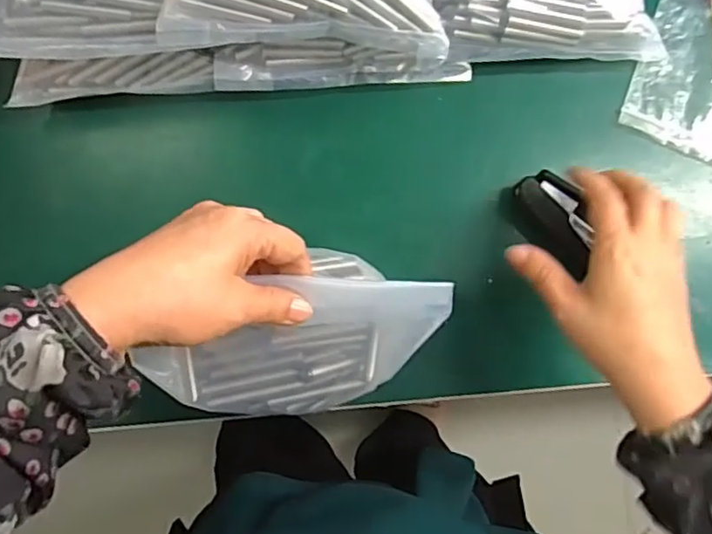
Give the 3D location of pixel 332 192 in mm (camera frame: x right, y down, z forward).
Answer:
(-18, -60, 478)

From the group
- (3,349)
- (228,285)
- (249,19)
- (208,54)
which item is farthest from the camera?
(208,54)

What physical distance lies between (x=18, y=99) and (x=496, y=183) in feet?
1.178

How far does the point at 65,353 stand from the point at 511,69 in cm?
35.8

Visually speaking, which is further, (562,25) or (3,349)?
(562,25)

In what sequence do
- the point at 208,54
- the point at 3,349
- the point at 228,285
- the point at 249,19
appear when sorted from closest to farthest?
the point at 3,349 → the point at 228,285 → the point at 249,19 → the point at 208,54

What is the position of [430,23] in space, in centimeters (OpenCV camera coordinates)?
(5.1, -16.4, 39.5)

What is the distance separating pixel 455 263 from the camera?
45.5 cm

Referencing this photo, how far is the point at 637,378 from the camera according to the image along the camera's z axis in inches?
12.11

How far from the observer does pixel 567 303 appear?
1.085ft

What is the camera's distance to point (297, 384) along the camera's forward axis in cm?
36.8

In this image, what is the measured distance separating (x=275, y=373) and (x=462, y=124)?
23.3cm

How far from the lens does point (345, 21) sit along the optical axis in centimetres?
38.7

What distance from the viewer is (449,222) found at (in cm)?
45.8

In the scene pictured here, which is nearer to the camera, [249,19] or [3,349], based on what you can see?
[3,349]

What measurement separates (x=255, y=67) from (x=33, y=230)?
21.4 cm

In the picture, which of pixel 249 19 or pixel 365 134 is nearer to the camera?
pixel 249 19

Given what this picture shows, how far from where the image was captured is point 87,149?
1.576 ft

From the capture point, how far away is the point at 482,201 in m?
0.454

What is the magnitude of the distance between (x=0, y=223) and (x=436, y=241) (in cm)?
33.1

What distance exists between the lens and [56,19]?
397 mm

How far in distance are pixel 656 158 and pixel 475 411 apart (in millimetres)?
712

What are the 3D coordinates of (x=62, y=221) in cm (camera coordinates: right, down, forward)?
(-22.8, -3.7, 48.4)
